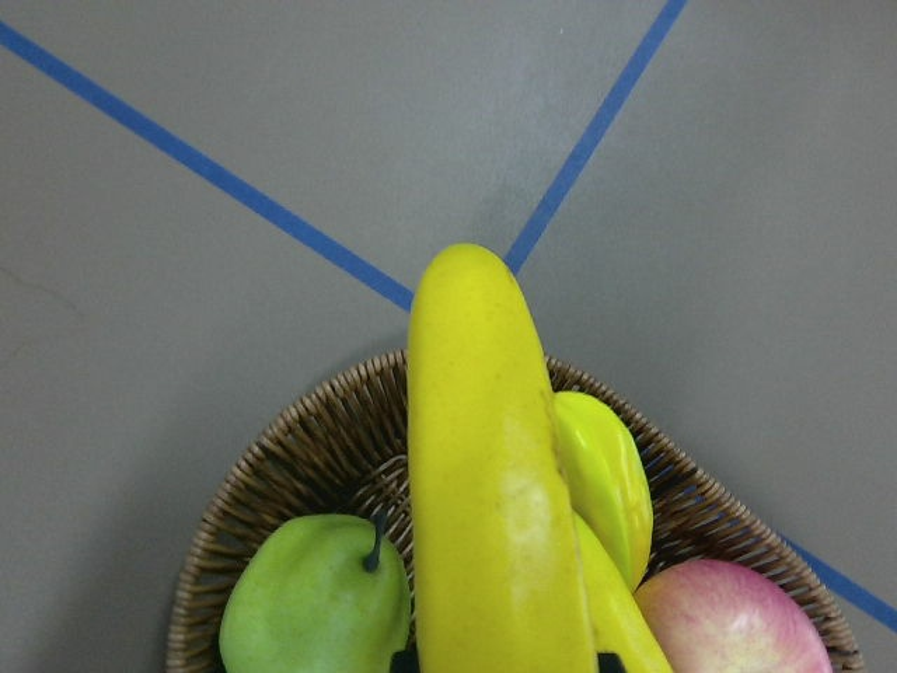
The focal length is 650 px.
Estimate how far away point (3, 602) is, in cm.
26.7
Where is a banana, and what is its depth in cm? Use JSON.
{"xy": [499, 589], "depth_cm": 12.0}
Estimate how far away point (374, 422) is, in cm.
28.4
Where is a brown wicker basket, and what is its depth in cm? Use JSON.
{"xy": [331, 454], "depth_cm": 27.9}
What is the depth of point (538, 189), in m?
0.334
